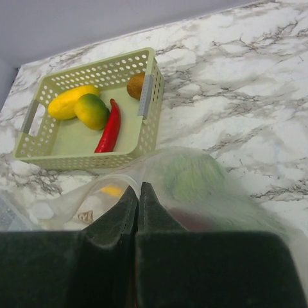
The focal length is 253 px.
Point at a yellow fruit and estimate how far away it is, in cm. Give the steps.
Position in the image: (70, 103)
Endpoints: (53, 117), (90, 85)
Size in pixels = sqrt((90 - 53)^2 + (117 - 85)^2) = 49 px
Actual size: about 11.3 cm
Depth = focal length * actual size / size in pixels = 253 * 11.3 / 49 = 58.3 cm
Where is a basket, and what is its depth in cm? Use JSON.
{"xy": [89, 159], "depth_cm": 43.7}
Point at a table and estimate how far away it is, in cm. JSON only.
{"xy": [279, 90], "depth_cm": 40.1}
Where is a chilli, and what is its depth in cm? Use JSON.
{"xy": [109, 125], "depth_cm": 49.1}
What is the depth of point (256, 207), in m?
0.346
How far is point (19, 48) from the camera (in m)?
0.771
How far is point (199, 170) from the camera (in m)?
0.383
